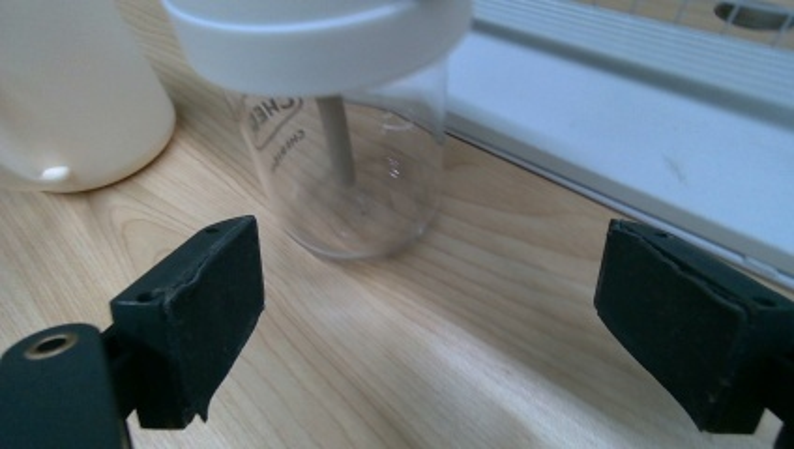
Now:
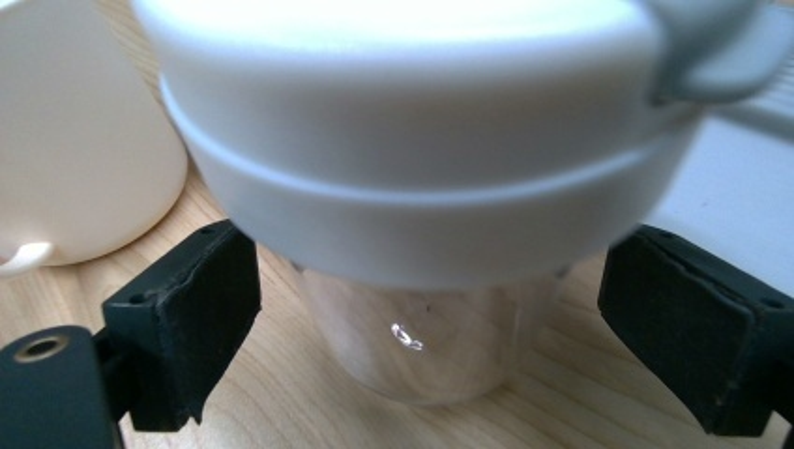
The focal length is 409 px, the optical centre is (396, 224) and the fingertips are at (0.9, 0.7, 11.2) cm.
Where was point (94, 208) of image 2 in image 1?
[102, 142]
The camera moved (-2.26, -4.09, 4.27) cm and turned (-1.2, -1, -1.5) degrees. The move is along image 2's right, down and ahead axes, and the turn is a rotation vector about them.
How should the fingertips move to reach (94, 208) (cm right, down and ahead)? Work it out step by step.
In image 1: (102, 142)
Lens distortion: small
With the camera's turn undone = (102, 142) rotated by (1.2, 1, 1.5) degrees = (114, 127)
Disparity in y = 127 − 208 = -81 px
Pixels from centre = 127 − 224 = -97 px
Depth = (focal length × move down − pixels from centre × move ahead) ÷ disparity = (409 × (-4.09) − (-97) × 4.27) ÷ (-81) = (-1672.81 − (-414.19)) ÷ (-81) = -1258.62 ÷ (-81) = 15.5 cm
Right of the camera ≈ -11.6 cm
Down from the camera ≈ -0.6 cm
Offset = (right, down, depth) − fingertips = (-11.6, -0.6, 15.5) − (0.9, 0.7, 11.2) = (-12.5, -1.3, 4.3) cm
Between the fingers? no
